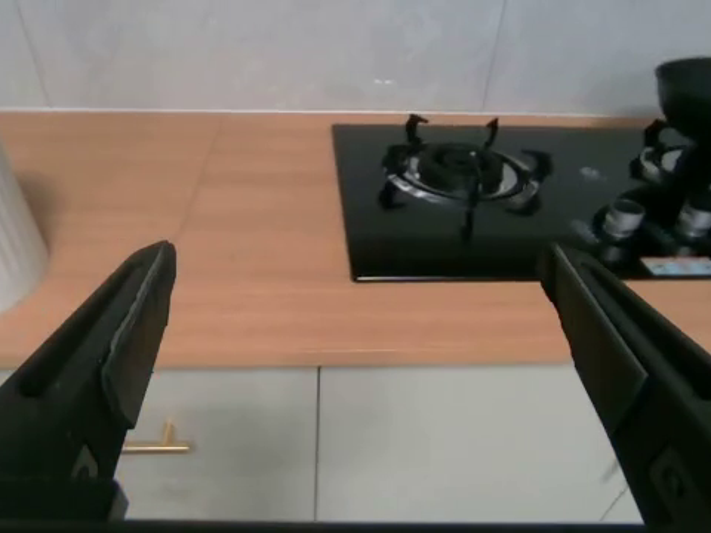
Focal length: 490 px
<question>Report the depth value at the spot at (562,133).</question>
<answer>The depth is 30.7in.</answer>
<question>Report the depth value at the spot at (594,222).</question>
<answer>The depth is 23.4in.</answer>
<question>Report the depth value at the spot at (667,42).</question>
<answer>The depth is 35.2in.</answer>
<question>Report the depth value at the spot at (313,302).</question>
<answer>The depth is 17.9in.</answer>
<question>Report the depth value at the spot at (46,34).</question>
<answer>The depth is 30.1in.</answer>
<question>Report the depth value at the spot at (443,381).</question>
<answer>The depth is 19.3in.</answer>
